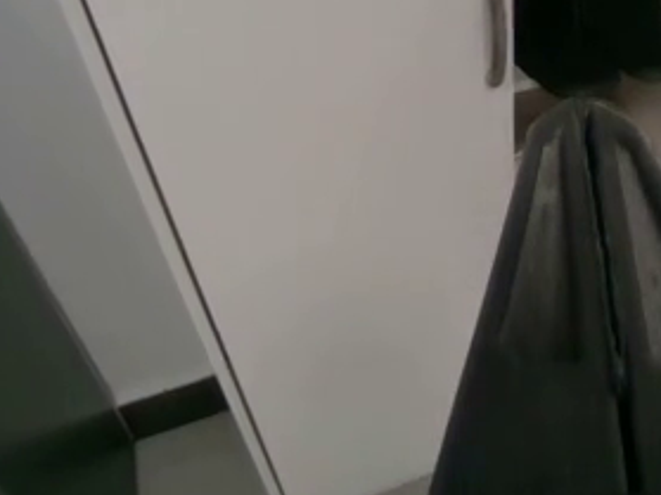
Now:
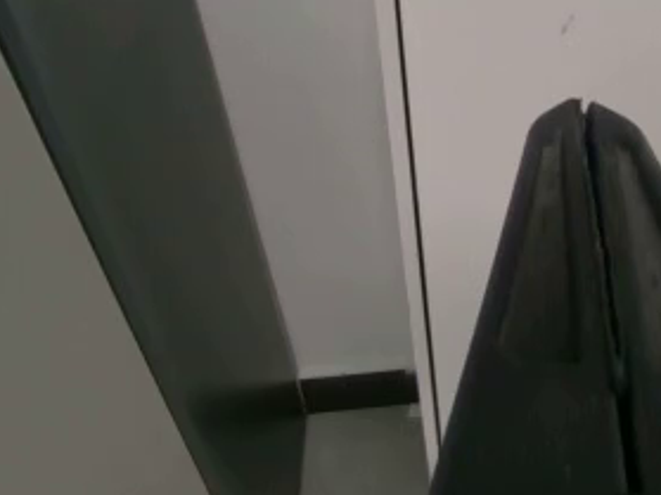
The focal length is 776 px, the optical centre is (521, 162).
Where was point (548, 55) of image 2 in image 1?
[238, 10]
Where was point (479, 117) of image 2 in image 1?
[189, 79]
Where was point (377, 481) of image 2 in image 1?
[221, 490]
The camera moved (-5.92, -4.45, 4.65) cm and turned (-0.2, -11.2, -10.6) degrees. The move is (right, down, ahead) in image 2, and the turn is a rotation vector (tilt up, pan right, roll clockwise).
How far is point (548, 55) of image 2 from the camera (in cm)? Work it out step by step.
Match in image 1: (238, 10)
Lens distortion: small
Without the rotation = (238, 10) rotated by (0.2, 11.2, 10.6) degrees = (430, -19)
Shift in x = 430 − 548 = -118 px
Pixels from centre = 430 − 521 = -91 px
Depth = (focal length × move right − pixels from centre × move ahead) / shift = (776 × (-5.92) − (-91) × 4.65) / (-118) = (-4593.92 − (-423.15)) / (-118) = -4170.77 / (-118) = 35.3 cm
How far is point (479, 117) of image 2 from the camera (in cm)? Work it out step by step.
Match in image 1: (189, 79)
Lens distortion: small
Without the rotation = (189, 79) rotated by (0.2, 11.2, 10.6) degrees = (375, 38)
Shift in x = 375 − 479 = -104 px
Pixels from centre = 375 − 521 = -146 px
Depth = (focal length × move right − pixels from centre × move ahead) / shift = (776 × (-5.92) − (-146) × 4.65) / (-104) = (-4593.92 − (-678.9)) / (-104) = -3915.02 / (-104) = 37.6 cm
